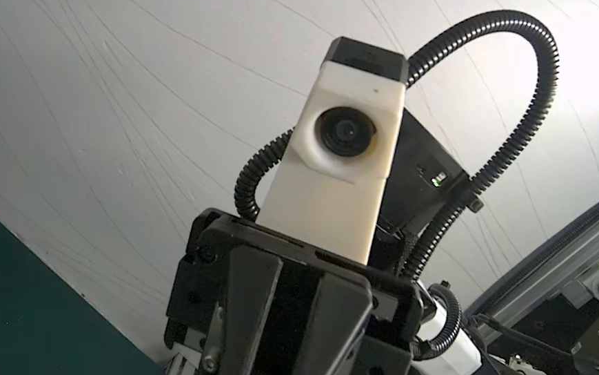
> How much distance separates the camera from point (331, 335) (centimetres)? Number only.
16.3
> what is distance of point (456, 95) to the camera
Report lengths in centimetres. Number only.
68.4
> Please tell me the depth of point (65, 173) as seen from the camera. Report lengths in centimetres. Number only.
72.5
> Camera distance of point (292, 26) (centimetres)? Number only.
65.7
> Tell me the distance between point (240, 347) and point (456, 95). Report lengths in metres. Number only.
0.612
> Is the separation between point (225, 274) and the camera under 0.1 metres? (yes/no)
no
